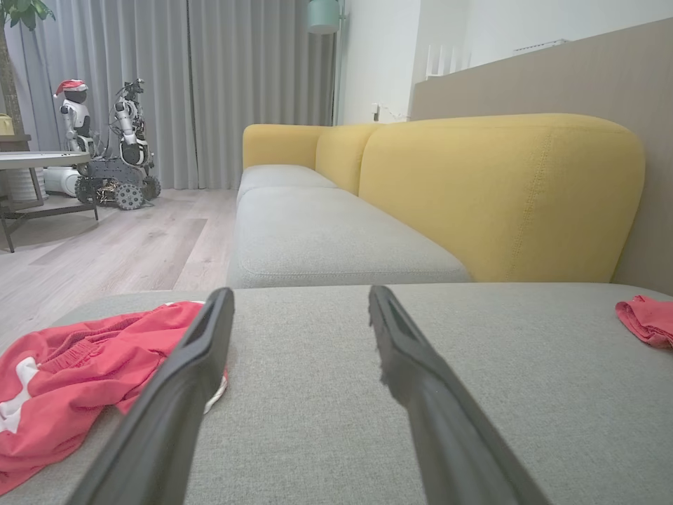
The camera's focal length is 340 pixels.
Measure how far the surface at (80, 93) and the surface at (282, 463) are from each other. (in metres) Format: JSON
Answer: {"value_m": 3.8}
How far away does the surface at (310, 118) sit from the point where this was shot, in metres? Format: JSON
Answer: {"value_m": 3.6}
Depth of the surface at (640, 257) from the viewer, in metres? Format: JSON
Answer: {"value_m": 0.8}
Depth to the surface at (276, 164), please. (in metres) Format: JSON
Answer: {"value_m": 2.9}
What's the depth to the surface at (114, 38), in metres? Format: JSON
Answer: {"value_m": 3.0}
